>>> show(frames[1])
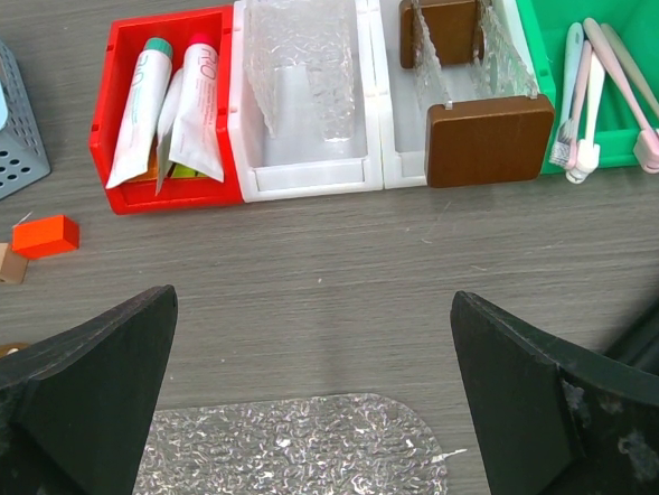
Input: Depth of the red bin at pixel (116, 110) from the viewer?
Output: About 424 mm.
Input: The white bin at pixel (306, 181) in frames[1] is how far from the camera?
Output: About 406 mm.
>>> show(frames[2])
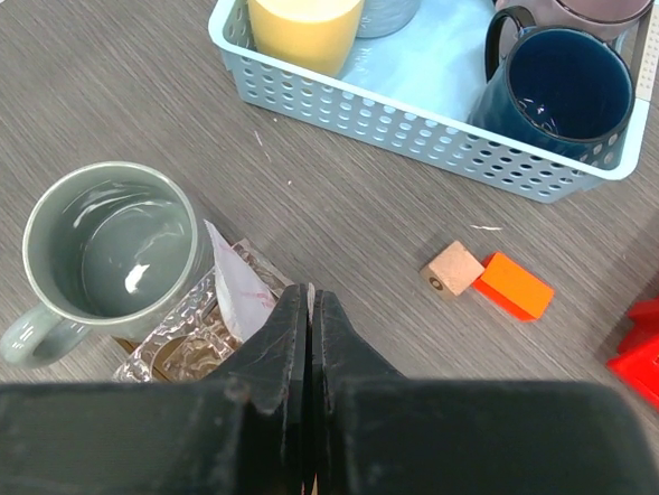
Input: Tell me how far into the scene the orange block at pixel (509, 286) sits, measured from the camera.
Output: About 350 mm.
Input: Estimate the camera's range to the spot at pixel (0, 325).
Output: About 345 mm.
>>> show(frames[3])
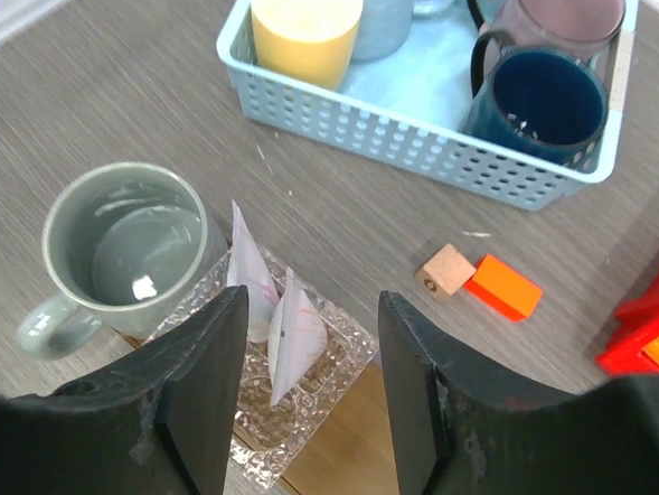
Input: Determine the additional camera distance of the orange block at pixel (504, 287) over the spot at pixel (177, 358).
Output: About 278 mm.
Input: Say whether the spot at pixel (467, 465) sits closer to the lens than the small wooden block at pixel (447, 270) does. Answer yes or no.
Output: Yes.
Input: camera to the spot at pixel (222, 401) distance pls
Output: About 113 mm.
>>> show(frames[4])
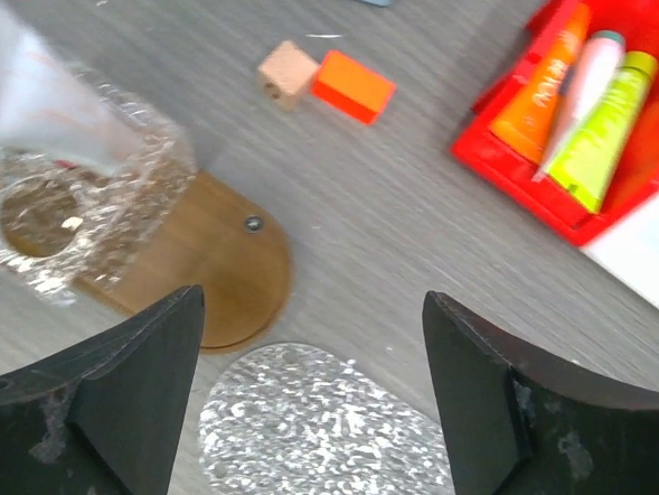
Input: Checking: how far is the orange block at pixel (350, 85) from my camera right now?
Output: About 334 mm.
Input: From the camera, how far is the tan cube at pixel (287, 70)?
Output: About 323 mm.
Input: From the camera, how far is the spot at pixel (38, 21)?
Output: About 325 mm.
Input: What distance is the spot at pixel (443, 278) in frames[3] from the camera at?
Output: About 363 mm.
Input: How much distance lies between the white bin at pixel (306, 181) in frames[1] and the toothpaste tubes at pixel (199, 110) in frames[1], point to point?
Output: About 109 mm.
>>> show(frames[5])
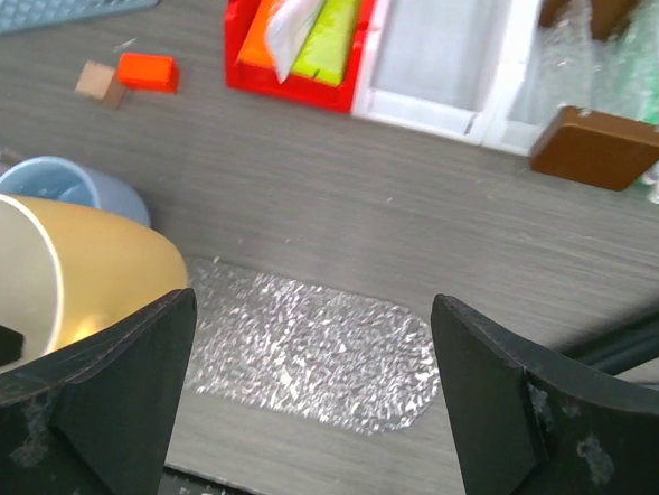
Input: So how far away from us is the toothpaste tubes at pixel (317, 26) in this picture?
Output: About 437 mm.
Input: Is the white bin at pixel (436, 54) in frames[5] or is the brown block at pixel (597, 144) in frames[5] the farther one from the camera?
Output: The white bin.
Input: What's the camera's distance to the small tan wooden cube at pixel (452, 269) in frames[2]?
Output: About 346 mm.
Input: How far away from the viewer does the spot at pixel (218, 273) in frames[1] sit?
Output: About 424 mm.
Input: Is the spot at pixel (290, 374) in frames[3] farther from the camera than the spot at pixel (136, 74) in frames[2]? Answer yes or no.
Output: No.
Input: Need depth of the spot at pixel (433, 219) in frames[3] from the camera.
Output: About 409 mm.
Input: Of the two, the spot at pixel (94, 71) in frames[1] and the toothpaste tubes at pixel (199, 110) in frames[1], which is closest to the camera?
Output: The toothpaste tubes at pixel (199, 110) in frames[1].
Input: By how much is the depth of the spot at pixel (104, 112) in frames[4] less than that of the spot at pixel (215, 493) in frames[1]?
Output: 147 mm.
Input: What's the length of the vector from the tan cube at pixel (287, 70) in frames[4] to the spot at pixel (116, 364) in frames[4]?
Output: About 274 mm.
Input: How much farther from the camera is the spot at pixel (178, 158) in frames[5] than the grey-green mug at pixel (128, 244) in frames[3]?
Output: 119 mm.
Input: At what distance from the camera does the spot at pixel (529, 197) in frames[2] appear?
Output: About 386 mm.
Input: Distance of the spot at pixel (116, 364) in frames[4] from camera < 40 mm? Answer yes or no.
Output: No.
